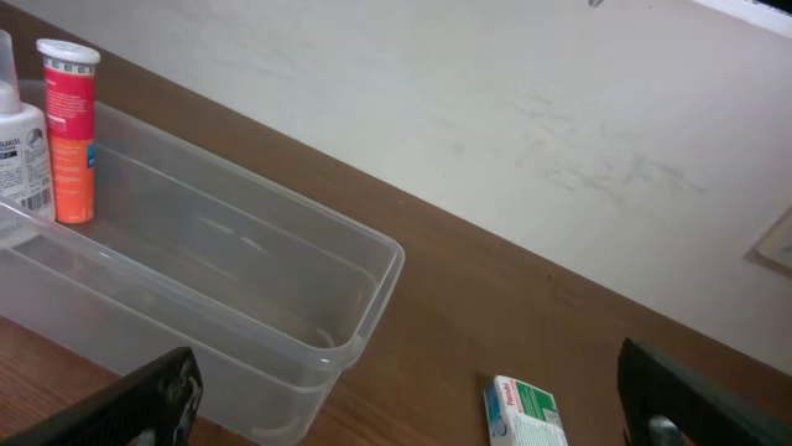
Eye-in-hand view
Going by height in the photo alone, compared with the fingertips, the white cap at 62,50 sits higher.
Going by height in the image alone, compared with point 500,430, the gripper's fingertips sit higher.
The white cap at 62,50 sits 321 mm from the gripper's fingertips.
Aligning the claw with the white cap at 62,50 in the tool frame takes 225 mm to the left and 65 mm up.
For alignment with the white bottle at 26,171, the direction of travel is left.
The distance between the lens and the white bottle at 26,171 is 274 mm.
